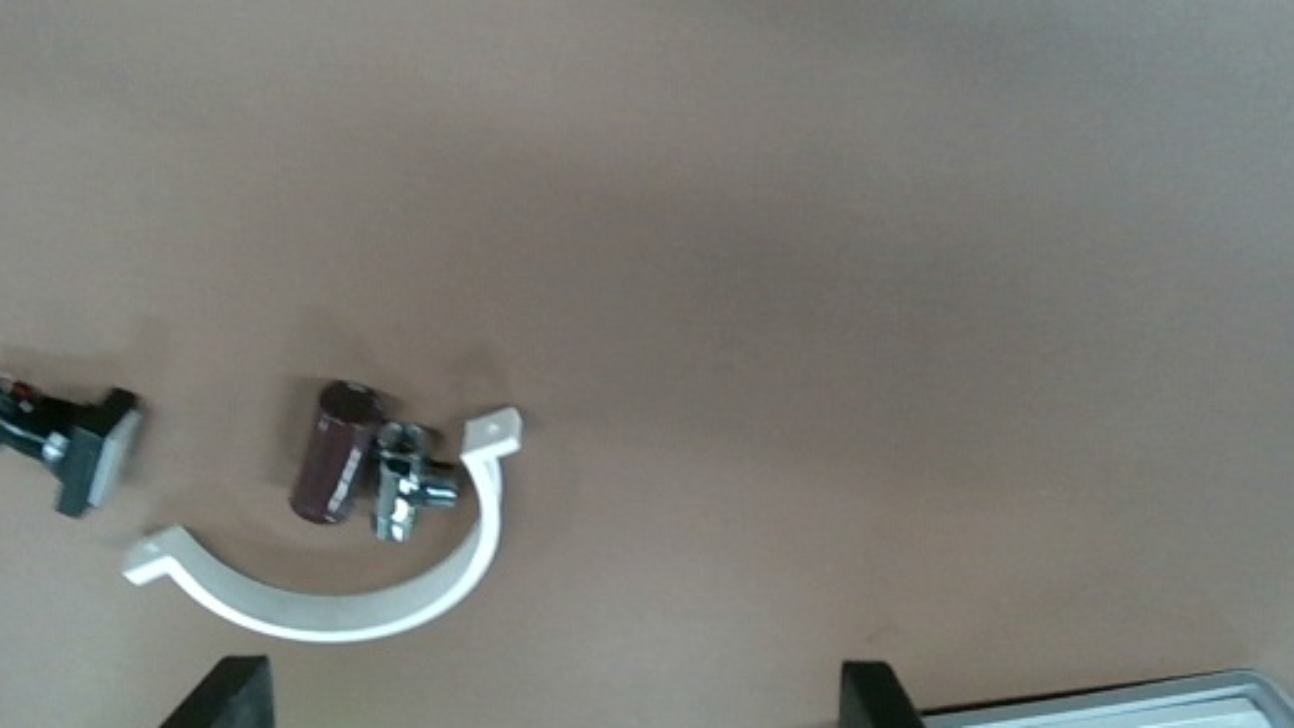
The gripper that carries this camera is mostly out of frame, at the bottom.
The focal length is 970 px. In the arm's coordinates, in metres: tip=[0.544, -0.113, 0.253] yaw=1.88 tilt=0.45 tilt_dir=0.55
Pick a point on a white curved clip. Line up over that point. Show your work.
White curved clip: at (348, 600)
Where the gripper would land: (512, 182)
Offset right in the picture: about -0.099 m
Offset up in the picture: about -0.221 m
Picture right, in the arm's axes = (cos(yaw), sin(yaw)) = (cos(1.88), sin(1.88)) = (-0.304, 0.953)
Picture up, in the arm's axes = (-sin(yaw), cos(yaw)) = (-0.953, -0.304)
Move = offset right * picture right + offset up * picture up = -0.099 * (-0.304, 0.953) + (-0.221) * (-0.953, -0.304) = (0.241, -0.027) m
New position = tip + move = (0.544, -0.113) + (0.241, -0.027) = (0.785, -0.140) m
Length of the move = sqrt(0.241^2 + (-0.027)^2) = 0.243 m
Lined up before the move (within 0.02 m)? 0.243 >= 0.02, so no
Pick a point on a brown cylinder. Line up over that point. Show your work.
Brown cylinder: at (334, 448)
Where the gripper would land: (512, 182)
Offset right in the picture: about -0.085 m
Offset up in the picture: about -0.107 m
Picture right, in the arm's axes = (cos(yaw), sin(yaw)) = (cos(1.88), sin(1.88)) = (-0.304, 0.953)
Picture up, in the arm's axes = (-sin(yaw), cos(yaw)) = (-0.953, -0.304)
Move = offset right * picture right + offset up * picture up = -0.085 * (-0.304, 0.953) + (-0.107) * (-0.953, -0.304) = (0.128, -0.048) m
New position = tip + move = (0.544, -0.113) + (0.128, -0.048) = (0.672, -0.161) m
Length of the move = sqrt(0.128^2 + (-0.048)^2) = 0.137 m
Lined up before the move (within 0.02 m)? 0.137 >= 0.02, so no
